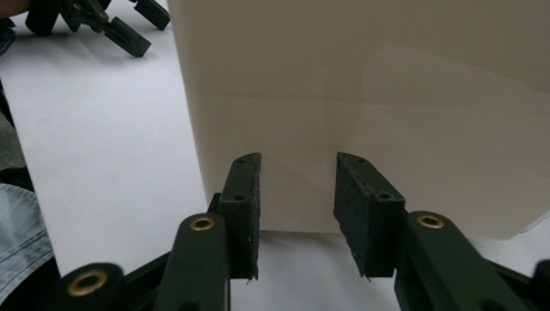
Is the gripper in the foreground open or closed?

The gripper is open, with a clear gap between its two fingers.

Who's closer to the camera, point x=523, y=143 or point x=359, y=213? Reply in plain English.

Point x=359, y=213 is closer to the camera.

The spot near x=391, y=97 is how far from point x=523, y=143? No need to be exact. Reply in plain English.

About 2 inches apart.

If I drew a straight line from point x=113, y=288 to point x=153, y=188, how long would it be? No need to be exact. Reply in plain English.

Best guess: 6 inches.

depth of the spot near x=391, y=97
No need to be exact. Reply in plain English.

It's roughly 4 inches from the lens.

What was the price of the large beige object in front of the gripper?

The price of the beige object cannot be determined from the photo.

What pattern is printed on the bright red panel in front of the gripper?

The panel is plain beige, not red.

